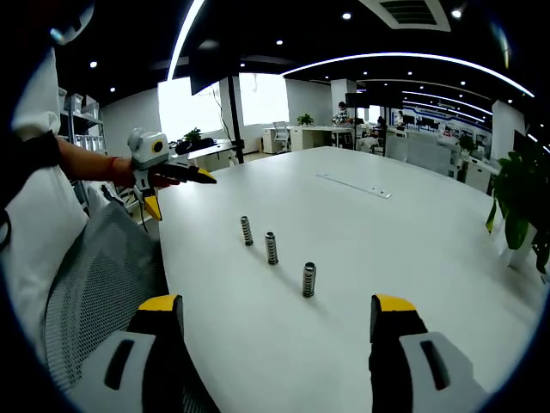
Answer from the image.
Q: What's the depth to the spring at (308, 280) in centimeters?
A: 21.6
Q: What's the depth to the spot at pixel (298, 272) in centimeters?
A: 27.7
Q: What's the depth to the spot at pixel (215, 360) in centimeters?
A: 15.2
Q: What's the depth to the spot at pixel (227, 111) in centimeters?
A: 409.6
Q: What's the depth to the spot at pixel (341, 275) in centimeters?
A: 26.0
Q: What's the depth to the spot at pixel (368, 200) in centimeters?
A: 47.6
